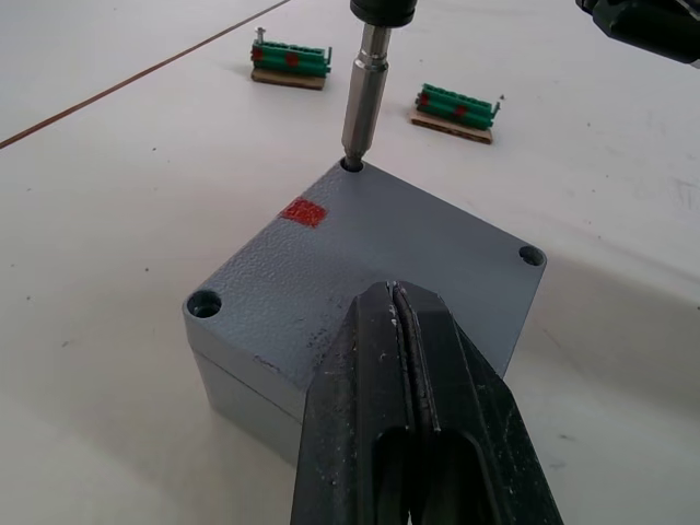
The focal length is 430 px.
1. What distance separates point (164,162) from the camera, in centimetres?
The range from the camera to point (164,162) is 21.1cm.
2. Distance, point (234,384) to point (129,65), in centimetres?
The real-world distance between point (234,384) and point (129,65) is approximately 23.6cm.
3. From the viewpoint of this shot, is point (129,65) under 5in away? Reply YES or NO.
NO
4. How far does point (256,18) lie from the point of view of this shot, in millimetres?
Measured from the camera, point (256,18) is 325mm away.
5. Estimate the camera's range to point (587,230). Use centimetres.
The distance from the camera to point (587,230) is 22.7cm.
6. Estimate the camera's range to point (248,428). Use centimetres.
The distance from the camera to point (248,428) is 13.2cm.
